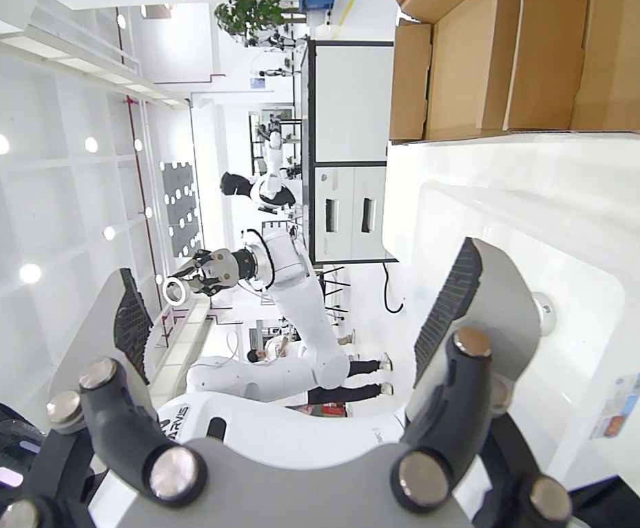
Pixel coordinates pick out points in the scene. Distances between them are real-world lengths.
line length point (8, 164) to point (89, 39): 2.33 metres.
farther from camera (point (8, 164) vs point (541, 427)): Point (8, 164).
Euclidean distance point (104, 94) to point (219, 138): 1.96 metres.
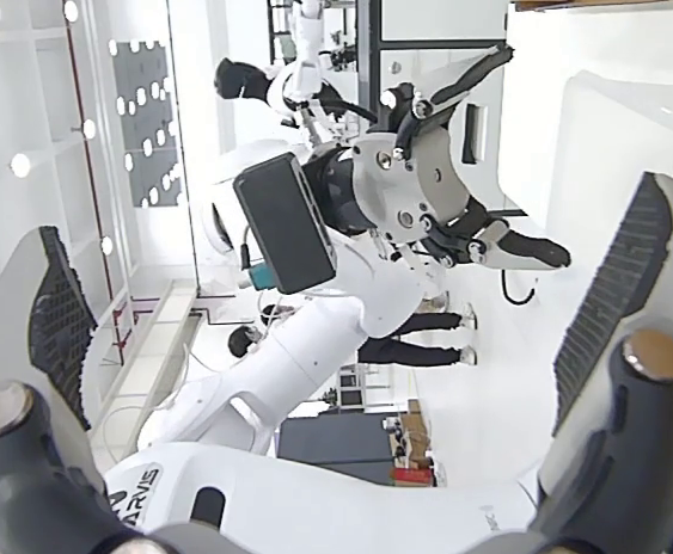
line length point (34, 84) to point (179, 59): 1.50 metres.
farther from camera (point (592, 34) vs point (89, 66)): Point (89, 66).
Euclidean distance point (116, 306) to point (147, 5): 3.57 metres.
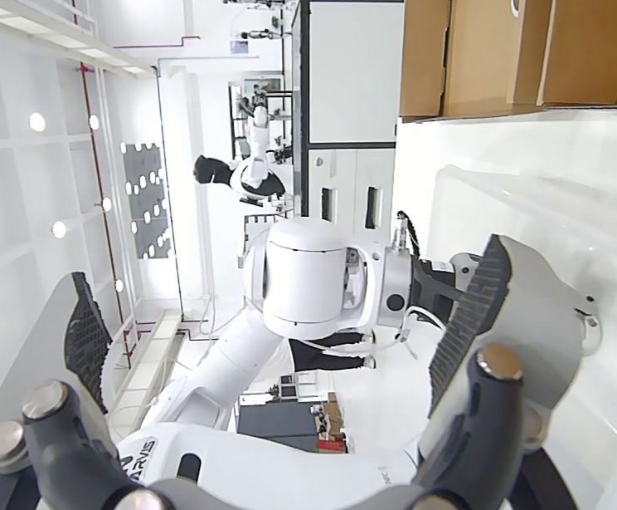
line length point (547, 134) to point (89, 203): 6.85 metres.
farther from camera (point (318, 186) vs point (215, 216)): Point (215, 216).
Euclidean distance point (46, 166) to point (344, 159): 5.52 metres.
